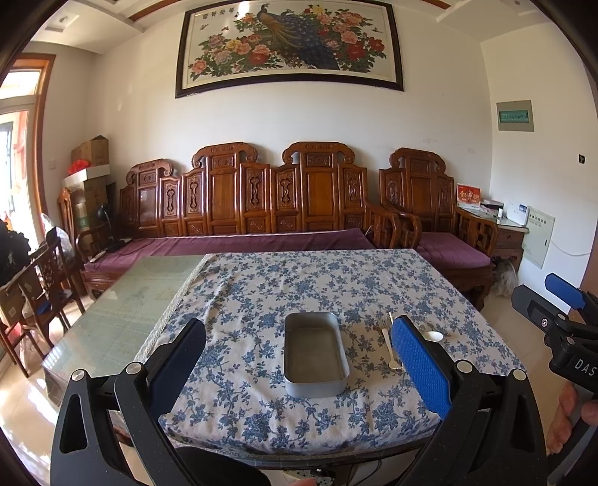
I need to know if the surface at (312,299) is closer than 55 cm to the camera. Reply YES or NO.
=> NO
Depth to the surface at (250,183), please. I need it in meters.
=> 1.583
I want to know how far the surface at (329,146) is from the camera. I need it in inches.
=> 59.7
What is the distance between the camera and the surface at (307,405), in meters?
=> 0.364
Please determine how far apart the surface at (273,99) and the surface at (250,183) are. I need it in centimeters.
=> 67.2
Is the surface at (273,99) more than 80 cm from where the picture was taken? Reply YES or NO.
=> YES
